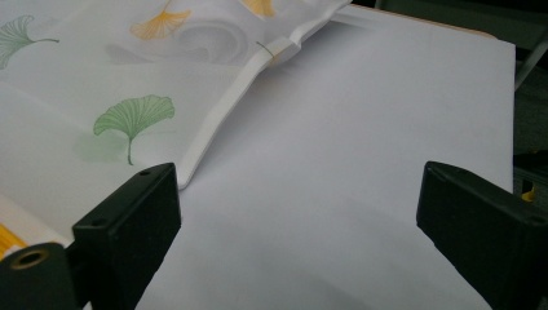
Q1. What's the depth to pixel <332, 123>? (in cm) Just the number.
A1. 21.2

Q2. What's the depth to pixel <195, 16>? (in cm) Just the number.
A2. 21.8

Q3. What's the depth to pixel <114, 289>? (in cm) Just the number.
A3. 6.1

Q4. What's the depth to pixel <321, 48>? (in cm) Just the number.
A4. 30.1

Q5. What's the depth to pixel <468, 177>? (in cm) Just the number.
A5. 7.9

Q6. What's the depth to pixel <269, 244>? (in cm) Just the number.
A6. 14.1

